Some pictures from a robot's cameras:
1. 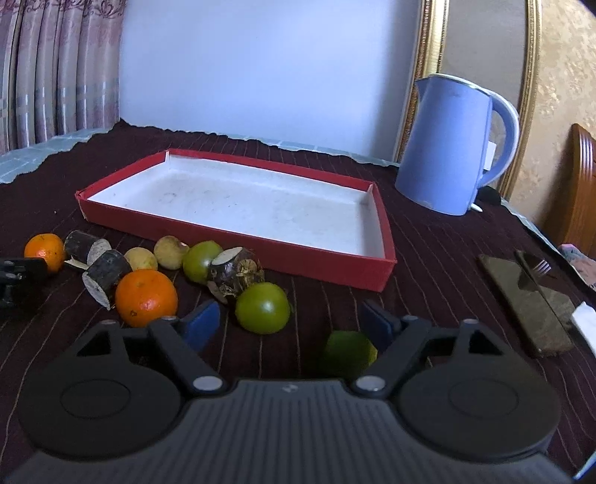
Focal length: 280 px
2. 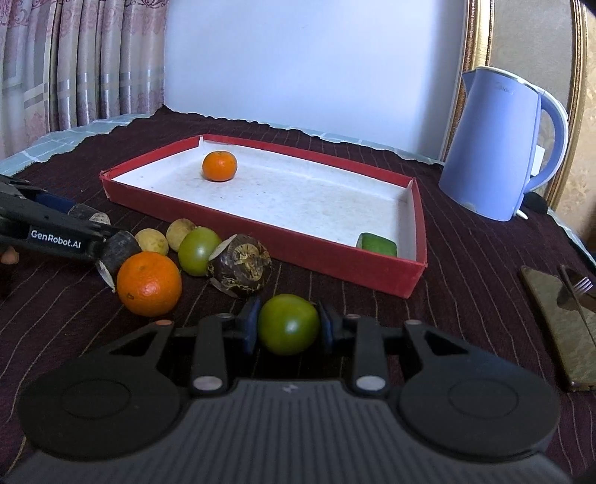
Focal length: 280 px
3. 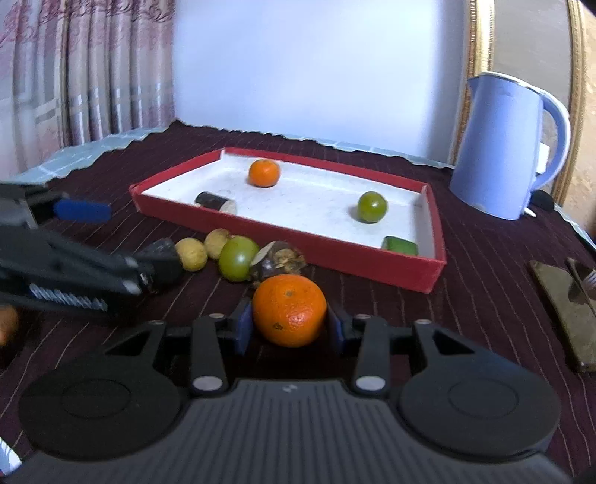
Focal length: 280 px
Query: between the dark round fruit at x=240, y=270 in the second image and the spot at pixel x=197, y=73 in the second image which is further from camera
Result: The spot at pixel x=197, y=73 in the second image is the farther one.
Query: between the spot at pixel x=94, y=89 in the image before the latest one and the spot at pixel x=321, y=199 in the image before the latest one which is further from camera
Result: Looks like the spot at pixel x=94, y=89 in the image before the latest one.
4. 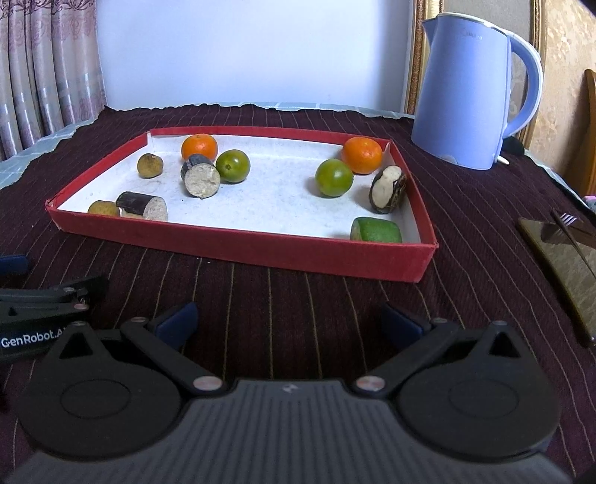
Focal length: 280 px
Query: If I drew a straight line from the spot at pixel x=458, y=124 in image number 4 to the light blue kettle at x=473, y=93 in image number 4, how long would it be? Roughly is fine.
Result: Close to 0.05 m.
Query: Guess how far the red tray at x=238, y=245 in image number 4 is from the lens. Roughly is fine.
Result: It's 0.16 m away.
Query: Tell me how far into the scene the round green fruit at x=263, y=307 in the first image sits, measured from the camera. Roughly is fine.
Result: About 0.16 m from the camera.
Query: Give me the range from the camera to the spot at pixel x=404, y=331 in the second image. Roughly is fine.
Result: The camera is 0.08 m from the spot at pixel x=404, y=331 in the second image.
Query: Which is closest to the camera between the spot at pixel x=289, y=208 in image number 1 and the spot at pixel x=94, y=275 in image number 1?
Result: That's the spot at pixel x=94, y=275 in image number 1.
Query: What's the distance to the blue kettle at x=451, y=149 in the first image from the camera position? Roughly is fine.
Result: The blue kettle at x=451, y=149 in the first image sits about 0.37 m away.
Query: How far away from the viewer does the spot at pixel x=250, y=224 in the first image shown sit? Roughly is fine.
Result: The camera is 0.29 m from the spot at pixel x=250, y=224 in the first image shown.
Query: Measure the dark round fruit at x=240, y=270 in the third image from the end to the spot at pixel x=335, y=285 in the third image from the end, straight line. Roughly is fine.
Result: Just about 0.07 m.
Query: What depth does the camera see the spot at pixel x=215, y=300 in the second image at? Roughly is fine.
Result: Approximately 0.17 m.
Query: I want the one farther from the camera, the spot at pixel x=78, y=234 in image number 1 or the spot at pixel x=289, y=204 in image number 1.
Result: The spot at pixel x=289, y=204 in image number 1 is the more distant one.
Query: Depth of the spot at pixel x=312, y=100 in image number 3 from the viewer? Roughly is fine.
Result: Depth: 0.87 m.
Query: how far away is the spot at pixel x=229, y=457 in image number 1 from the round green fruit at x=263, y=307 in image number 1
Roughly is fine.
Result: Straight line: 0.12 m.
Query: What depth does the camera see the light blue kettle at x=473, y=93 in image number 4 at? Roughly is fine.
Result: Estimated at 0.28 m.
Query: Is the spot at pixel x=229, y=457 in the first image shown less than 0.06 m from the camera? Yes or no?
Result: yes
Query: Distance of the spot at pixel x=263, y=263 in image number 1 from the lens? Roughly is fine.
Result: 0.22 m from the camera.
